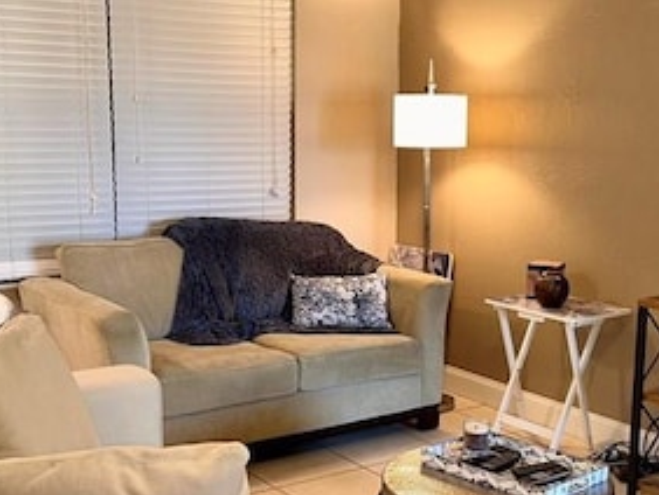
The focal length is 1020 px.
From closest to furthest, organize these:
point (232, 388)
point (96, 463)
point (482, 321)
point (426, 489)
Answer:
point (96, 463) → point (426, 489) → point (232, 388) → point (482, 321)

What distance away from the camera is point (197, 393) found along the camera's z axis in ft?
12.5

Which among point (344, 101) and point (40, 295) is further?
point (344, 101)

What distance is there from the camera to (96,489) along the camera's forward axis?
5.20 ft

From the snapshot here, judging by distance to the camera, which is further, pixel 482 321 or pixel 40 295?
pixel 482 321

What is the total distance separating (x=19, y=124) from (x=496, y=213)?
217cm

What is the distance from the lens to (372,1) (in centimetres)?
528

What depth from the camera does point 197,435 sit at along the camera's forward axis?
3.85m

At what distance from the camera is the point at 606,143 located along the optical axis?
14.0 feet

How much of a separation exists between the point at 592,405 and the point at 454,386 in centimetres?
92

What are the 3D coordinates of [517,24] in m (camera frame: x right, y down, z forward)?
(0.86, -1.02, 4.66)

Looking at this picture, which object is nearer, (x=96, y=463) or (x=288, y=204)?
(x=96, y=463)

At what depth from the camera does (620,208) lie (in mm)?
4209

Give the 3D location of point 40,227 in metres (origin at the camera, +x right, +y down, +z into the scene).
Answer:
(-1.23, -0.08, 4.46)

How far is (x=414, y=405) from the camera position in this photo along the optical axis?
14.5ft

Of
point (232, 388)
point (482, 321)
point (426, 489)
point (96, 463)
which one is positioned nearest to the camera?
point (96, 463)

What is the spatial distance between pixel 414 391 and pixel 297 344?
23.2 inches

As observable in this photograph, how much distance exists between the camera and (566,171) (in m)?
4.46

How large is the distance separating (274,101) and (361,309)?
121cm

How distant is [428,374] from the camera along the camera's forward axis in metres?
4.42

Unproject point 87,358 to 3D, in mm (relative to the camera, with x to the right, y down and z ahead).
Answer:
(-864, 402, 3714)

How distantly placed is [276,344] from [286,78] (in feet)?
4.91

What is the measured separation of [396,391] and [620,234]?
1157mm
